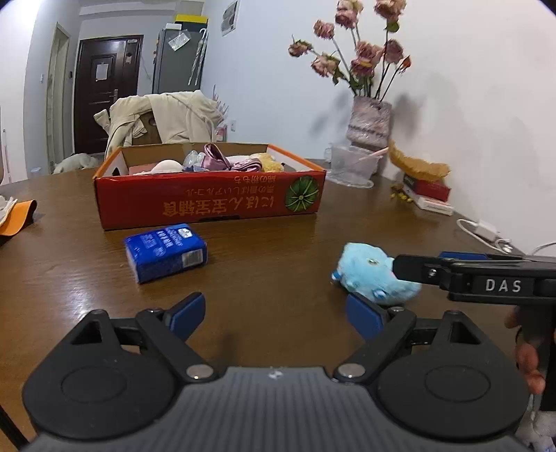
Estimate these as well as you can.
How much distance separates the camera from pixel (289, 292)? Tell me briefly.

Looks like 24 cm.

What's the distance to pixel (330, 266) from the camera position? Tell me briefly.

The depth is 29 cm.

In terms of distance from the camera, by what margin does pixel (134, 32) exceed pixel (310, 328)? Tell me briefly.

About 272 cm.

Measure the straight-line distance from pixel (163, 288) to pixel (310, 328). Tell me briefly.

That's roughly 14 cm.

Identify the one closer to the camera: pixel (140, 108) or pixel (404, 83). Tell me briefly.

Pixel (404, 83), I think.

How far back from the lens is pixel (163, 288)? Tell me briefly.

22 cm, roughly.

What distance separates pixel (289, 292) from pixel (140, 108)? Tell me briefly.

Approximately 111 cm.

